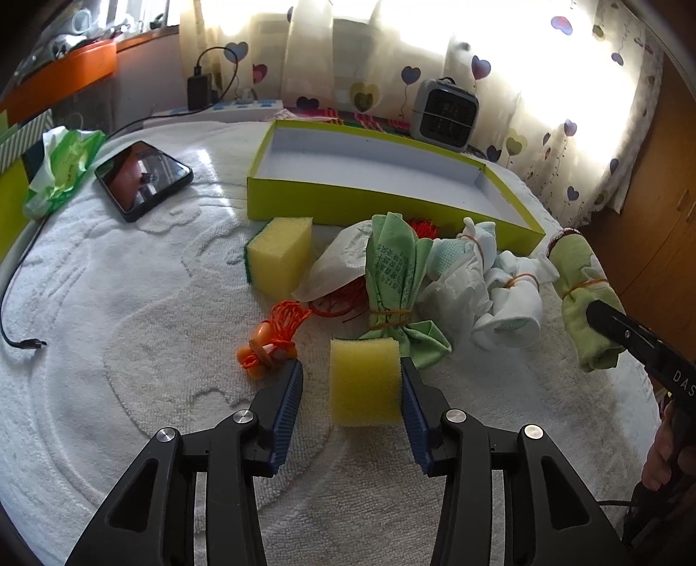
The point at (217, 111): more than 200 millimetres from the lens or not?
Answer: Yes
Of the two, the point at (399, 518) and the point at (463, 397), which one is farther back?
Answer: point at (463, 397)
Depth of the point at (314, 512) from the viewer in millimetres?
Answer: 85
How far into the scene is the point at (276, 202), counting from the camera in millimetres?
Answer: 169
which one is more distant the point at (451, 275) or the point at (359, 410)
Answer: point at (451, 275)
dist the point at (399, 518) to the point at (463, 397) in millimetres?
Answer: 74
